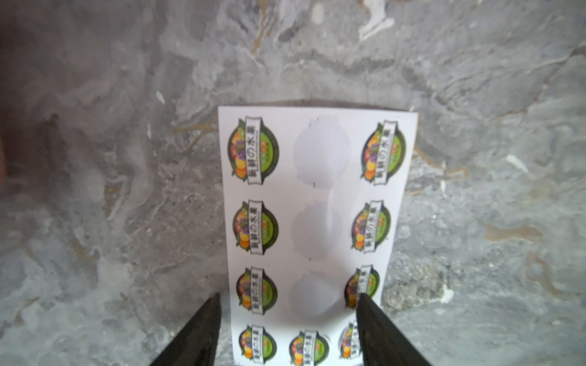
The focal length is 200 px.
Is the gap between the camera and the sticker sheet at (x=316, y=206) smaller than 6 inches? Yes
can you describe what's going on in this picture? a white sheet of round fruit-themed stickers lies on a grey, marble-patterned surface. the middle column has three empty spots where stickers seem to have been peeled off. two dark gripper fingertips reach in from the bottom edge, over the lower part of the sheet.
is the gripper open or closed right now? it's open
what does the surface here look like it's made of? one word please marble
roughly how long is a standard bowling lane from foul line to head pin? about 60 feet (18 m)
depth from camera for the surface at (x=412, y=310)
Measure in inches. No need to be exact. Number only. 4
